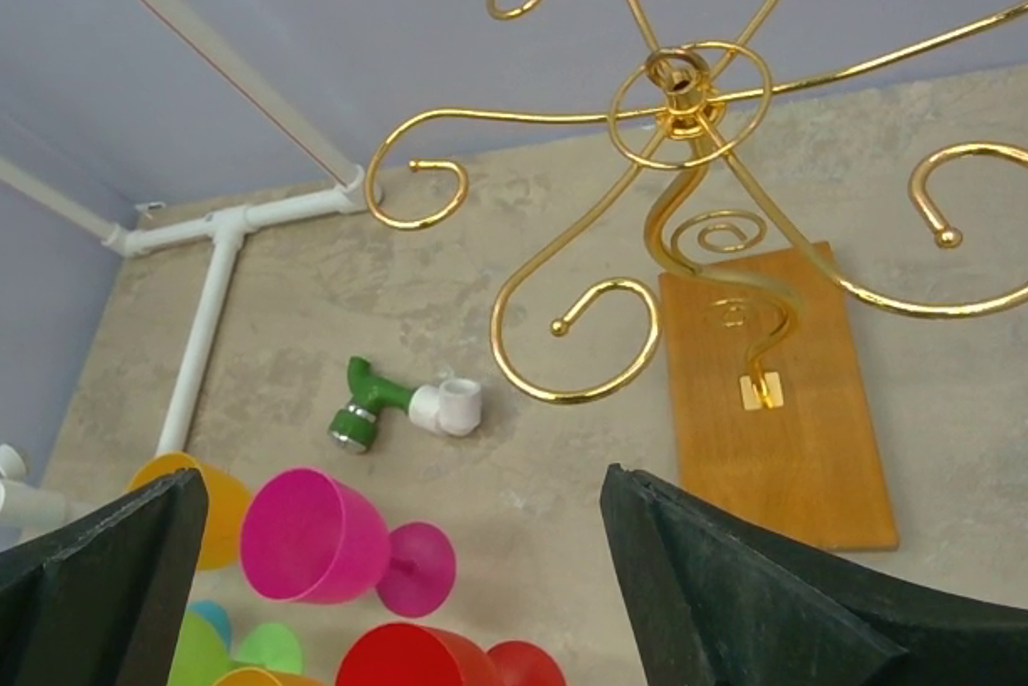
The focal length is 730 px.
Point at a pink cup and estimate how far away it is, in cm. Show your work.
Pixel: (349, 566)
Edge pixels: (342, 601), (356, 492)
Apparent size = √((356 - 342)² + (601 - 492)²) = 110 px
Actual size ≈ 7.0 cm
Depth = focal length · actual size / apparent size = 730 · 7.0 / 110 = 46.5 cm
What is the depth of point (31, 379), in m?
0.90
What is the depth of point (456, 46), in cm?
62.8
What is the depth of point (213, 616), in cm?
66.5
